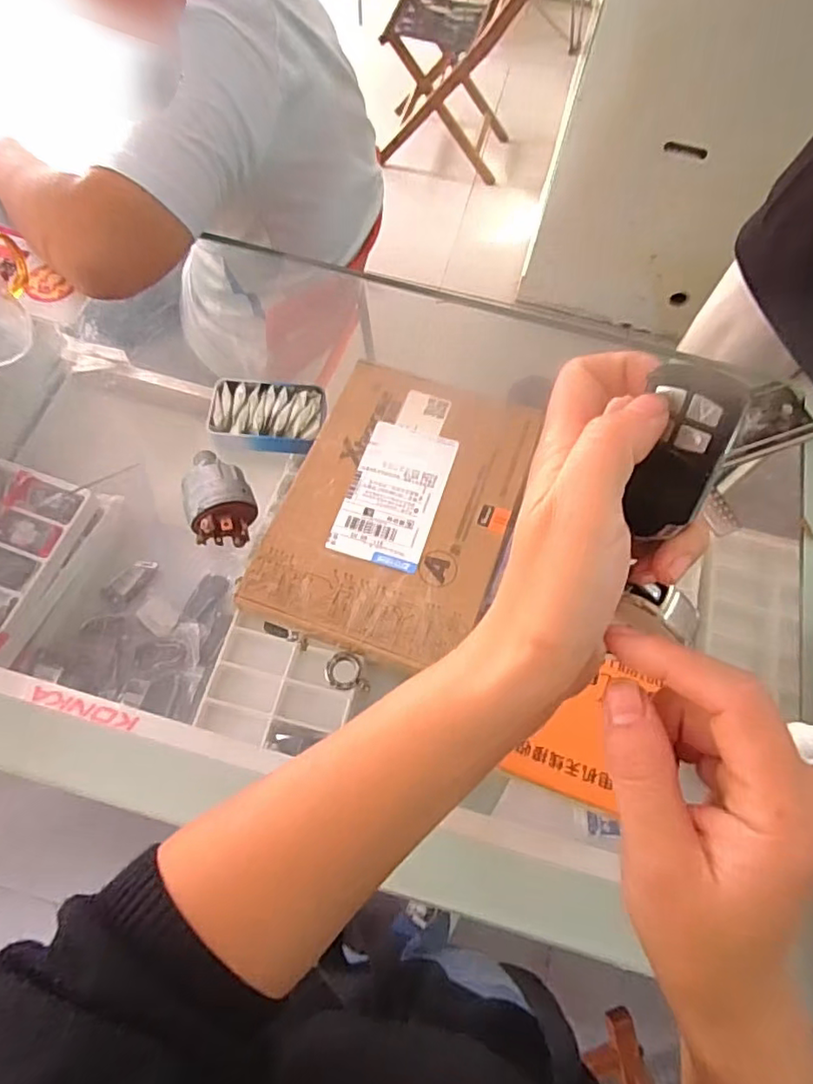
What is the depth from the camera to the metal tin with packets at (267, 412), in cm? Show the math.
Edge pixels: (208, 411), (324, 421)
True span across the view ~ 10.5 cm
Apparent span = sqrt((324 - 208)**2 + (421 - 411)**2) = 116 px
Focal length ~ 590 px
Depth = focal length * true span / apparent span = 590 * 10.5 / 116 = 53.4 cm
